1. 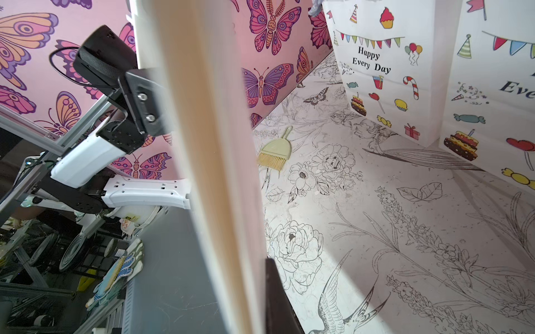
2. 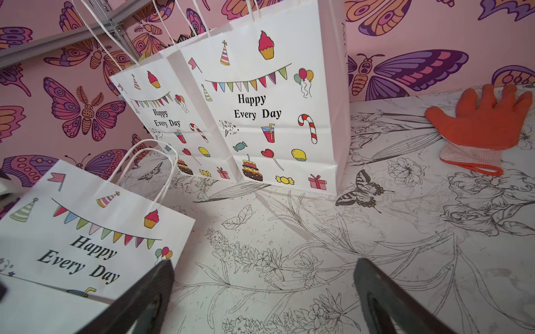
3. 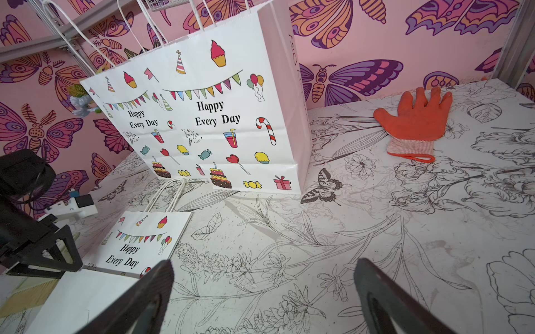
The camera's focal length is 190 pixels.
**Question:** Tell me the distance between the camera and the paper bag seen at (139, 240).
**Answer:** 0.39 meters

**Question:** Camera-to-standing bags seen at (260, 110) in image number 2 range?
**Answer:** 0.28 meters

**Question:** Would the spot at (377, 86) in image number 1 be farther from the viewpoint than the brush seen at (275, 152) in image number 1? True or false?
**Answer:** false

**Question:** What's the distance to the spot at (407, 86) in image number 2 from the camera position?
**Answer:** 0.48 meters

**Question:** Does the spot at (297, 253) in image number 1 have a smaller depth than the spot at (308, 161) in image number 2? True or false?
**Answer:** false

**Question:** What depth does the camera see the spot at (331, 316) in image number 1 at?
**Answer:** 0.32 meters

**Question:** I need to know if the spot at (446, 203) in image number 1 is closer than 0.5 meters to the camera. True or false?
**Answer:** true

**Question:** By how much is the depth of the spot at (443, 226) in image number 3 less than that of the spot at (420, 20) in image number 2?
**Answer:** 0.15 meters

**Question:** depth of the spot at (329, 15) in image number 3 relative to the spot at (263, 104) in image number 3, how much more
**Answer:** 0.20 meters

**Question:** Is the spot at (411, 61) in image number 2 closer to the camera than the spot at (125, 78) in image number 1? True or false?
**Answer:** false

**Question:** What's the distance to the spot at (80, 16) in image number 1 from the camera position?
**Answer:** 0.48 meters

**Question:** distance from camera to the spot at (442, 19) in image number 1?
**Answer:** 0.22 meters

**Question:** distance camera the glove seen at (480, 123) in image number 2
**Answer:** 0.33 meters

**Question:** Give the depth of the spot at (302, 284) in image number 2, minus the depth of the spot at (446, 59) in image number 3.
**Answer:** -0.18 meters

